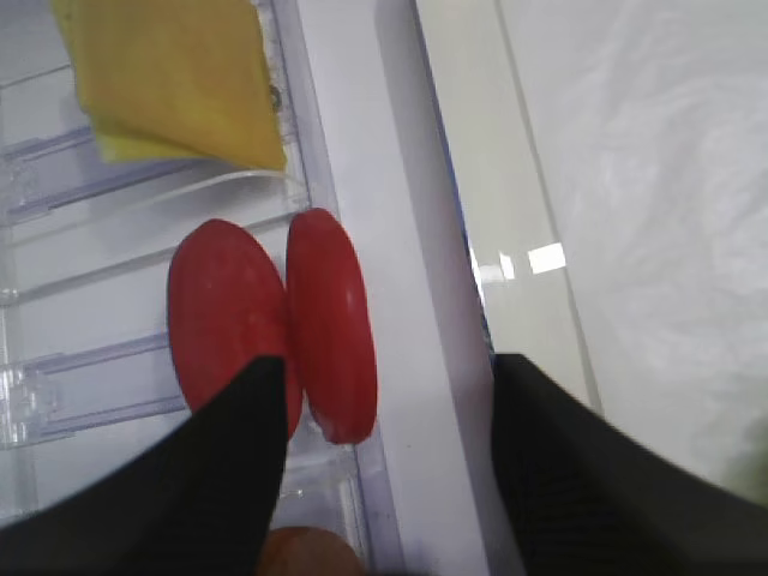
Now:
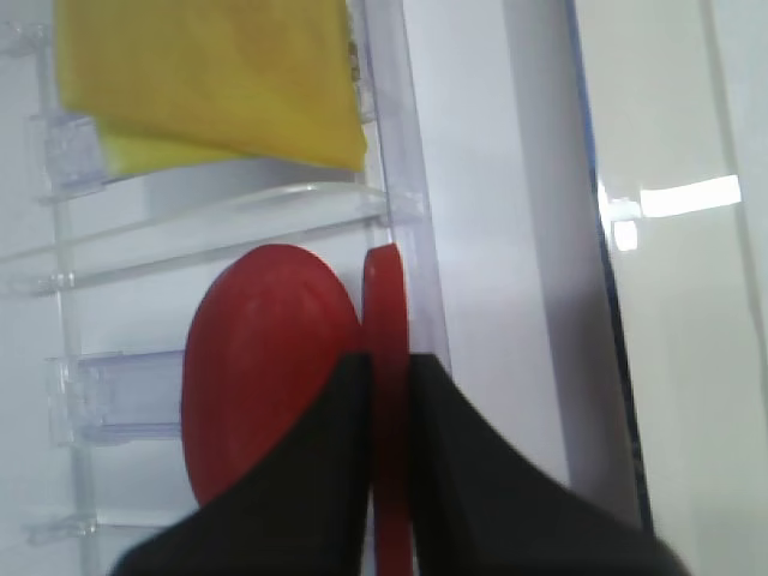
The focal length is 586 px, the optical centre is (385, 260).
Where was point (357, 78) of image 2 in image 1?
[277, 111]
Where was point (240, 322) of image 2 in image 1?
[204, 269]
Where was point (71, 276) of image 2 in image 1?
[15, 291]
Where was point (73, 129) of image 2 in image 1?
[20, 163]
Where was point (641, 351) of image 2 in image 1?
[492, 290]
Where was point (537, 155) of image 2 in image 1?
[413, 161]
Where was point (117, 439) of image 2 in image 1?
[62, 433]
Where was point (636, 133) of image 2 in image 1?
[477, 142]
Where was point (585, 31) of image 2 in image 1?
[438, 76]
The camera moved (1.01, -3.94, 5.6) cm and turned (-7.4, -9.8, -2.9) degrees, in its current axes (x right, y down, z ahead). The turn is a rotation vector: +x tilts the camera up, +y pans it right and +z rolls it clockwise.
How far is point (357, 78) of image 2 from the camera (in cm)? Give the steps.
In image 1: (277, 111)
Lens distortion: small
Corrected for the turn = (277, 111) rotated by (7.4, 9.8, 2.9) degrees = (386, 27)
Disparity in y = 27 − 78 = -51 px
Pixels from centre = 27 − 260 = -233 px
Depth = (focal length × move down − pixels from centre × move ahead) ÷ disparity = (586 × (-3.94) − (-233) × 5.6) ÷ (-51) = (-2308.84 − (-1304.8)) ÷ (-51) = -1004.04 ÷ (-51) = 19.7 cm
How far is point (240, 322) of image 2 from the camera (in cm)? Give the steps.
In image 1: (204, 269)
Lens distortion: small
Corrected for the turn = (204, 269) rotated by (7.4, 9.8, 2.9) degrees = (310, 188)
Disparity in y = 188 − 322 = -134 px
Pixels from centre = 188 − 260 = -72 px
Depth = (focal length × move down − pixels from centre × move ahead) ÷ disparity = (586 × (-3.94) − (-72) × 5.6) ÷ (-134) = (-2308.84 − (-403.2)) ÷ (-134) = -1905.64 ÷ (-134) = 14.2 cm
